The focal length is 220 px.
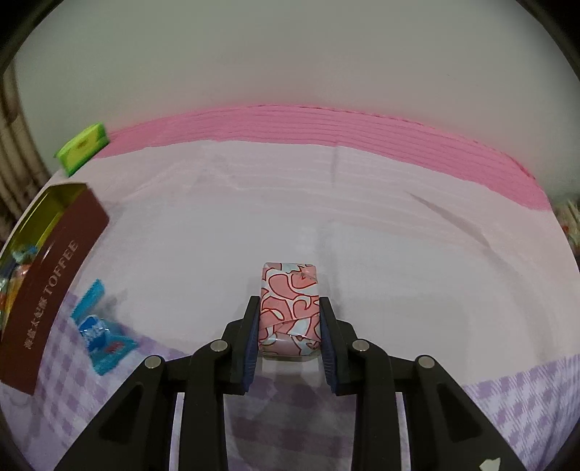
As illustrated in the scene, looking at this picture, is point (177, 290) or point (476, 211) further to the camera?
point (476, 211)

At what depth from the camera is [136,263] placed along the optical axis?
15.8 centimetres

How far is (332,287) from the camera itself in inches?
5.63

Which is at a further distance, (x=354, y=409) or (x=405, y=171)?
(x=405, y=171)

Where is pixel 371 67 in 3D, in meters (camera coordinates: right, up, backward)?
(0.137, 0.297, -0.265)

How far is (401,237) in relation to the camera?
16.6 cm

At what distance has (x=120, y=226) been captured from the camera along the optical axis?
0.185 m

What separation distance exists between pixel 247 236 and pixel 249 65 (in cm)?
33.4

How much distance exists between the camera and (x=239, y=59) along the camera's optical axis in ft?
0.933

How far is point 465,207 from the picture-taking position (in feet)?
0.623

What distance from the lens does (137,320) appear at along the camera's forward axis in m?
0.128

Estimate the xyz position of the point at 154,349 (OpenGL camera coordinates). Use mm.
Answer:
(-88, -68, -117)

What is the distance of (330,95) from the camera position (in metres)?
0.323

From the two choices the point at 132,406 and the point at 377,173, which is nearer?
the point at 132,406

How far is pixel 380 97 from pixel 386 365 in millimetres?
404

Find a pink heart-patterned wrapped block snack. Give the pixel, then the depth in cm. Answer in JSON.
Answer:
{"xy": [289, 312], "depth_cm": 10.7}

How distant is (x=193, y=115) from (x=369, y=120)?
1.061 ft

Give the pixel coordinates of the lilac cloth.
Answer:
(520, 395)

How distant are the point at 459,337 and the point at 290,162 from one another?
0.226 m
